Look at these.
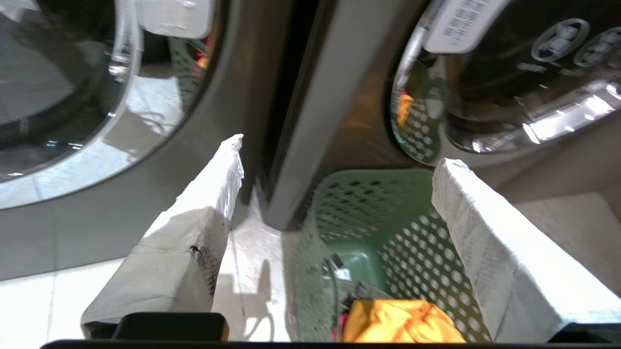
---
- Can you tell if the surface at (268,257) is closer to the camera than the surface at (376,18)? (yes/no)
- no
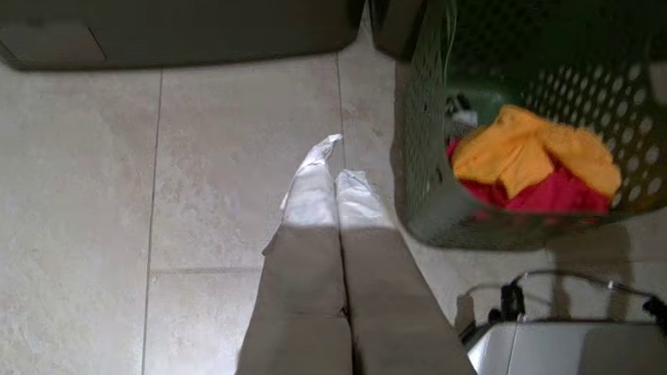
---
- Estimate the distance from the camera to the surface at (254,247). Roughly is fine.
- Maybe 756 mm.
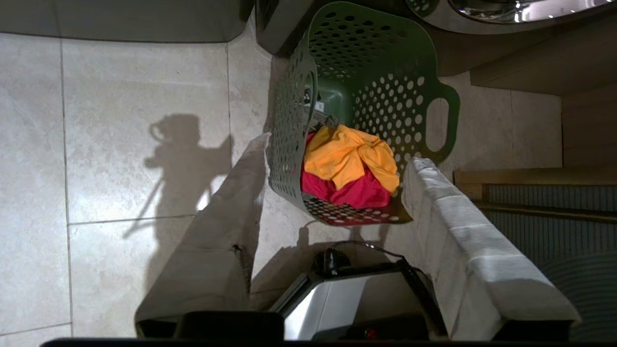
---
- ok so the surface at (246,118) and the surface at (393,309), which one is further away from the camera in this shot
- The surface at (246,118) is more distant.
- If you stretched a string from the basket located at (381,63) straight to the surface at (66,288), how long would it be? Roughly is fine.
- approx 795 mm
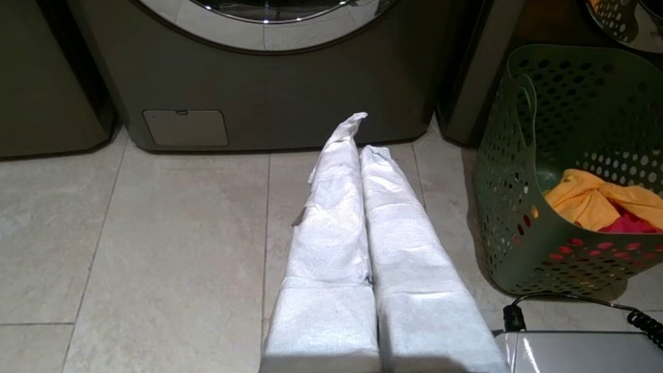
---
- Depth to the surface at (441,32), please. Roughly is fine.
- Depth: 786 mm.
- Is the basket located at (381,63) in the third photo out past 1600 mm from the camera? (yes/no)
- no
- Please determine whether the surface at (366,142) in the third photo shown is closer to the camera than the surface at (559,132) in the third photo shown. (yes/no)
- yes
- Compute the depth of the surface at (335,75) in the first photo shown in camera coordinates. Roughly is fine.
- I'd say 330 mm.
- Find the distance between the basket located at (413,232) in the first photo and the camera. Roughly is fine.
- Approximately 600 mm.
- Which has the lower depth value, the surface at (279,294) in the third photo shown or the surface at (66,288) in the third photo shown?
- The surface at (66,288) in the third photo shown sits closer.
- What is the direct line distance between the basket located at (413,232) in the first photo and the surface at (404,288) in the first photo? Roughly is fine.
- 119 mm
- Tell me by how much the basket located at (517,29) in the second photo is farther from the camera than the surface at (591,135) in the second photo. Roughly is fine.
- It's 112 mm farther away.
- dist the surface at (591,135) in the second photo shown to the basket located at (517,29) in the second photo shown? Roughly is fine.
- approx 219 mm
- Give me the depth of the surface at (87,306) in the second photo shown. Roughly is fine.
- Approximately 691 mm.
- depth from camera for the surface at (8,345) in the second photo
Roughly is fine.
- Close to 658 mm.
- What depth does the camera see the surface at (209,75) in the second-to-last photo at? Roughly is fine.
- It's roughly 723 mm from the lens.
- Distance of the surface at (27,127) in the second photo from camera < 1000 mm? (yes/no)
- yes
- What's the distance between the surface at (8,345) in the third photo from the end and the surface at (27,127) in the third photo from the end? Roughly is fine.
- Just about 364 mm.
